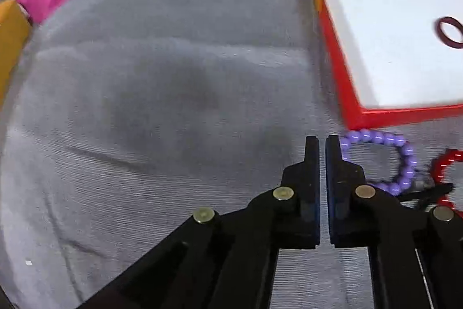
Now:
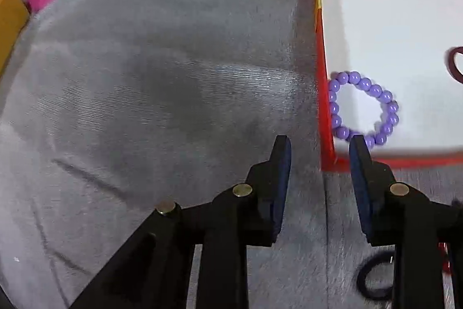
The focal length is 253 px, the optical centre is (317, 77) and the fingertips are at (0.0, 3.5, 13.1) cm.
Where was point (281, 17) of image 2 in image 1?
[279, 5]
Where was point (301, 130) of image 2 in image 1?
[315, 94]
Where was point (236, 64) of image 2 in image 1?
[244, 46]
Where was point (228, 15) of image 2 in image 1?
[229, 7]
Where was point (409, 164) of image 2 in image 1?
[413, 116]
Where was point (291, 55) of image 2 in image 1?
[295, 34]
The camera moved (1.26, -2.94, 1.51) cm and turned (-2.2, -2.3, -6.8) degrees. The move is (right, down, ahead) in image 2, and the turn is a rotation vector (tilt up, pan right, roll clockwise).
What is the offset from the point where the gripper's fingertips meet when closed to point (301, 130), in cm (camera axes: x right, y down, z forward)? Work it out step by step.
Match in image 1: (315, 94)
Lens distortion: small
Without the rotation = (315, 94) rotated by (2.2, 2.3, 6.8) degrees = (324, 85)
Disparity in y = 85 − 130 = -45 px
Pixels from centre = 85 − 77 = 8 px
Depth = (focal length × move down − pixels from centre × move ahead) ÷ disparity = (253 × (-2.94) − 8 × 1.51) ÷ (-45) = (-743.82 − 12.08) ÷ (-45) = -755.9 ÷ (-45) = 16.8 cm
Right of the camera = (x − centre x) × depth ÷ focal length = (301 − 317) × 16.8 ÷ 253 = -1.1 cm
Down from the camera = (y − centre y) × depth ÷ focal length = (130 − 77) × 16.8 ÷ 253 = 3.5 cm
Offset = (right, down, depth) − fingertips = (-1.1, 3.5, 16.8) − (0.0, 3.5, 13.1) = (-1.1, 0.0, 3.7) cm
Between the fingers? no
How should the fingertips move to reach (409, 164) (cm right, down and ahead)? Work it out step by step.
Match in image 1: (413, 116)
Lens distortion: too large to triangulate
Depth by eye ≈ 14.1 cm
Right of the camera ≈ 5.6 cm
Down from the camera ≈ 5.3 cm
Offset = (right, down, depth) − fingertips = (5.6, 5.3, 14.1) − (0.0, 3.5, 13.1) = (5.6, 1.8, 1.0) cm
Between the fingers? no
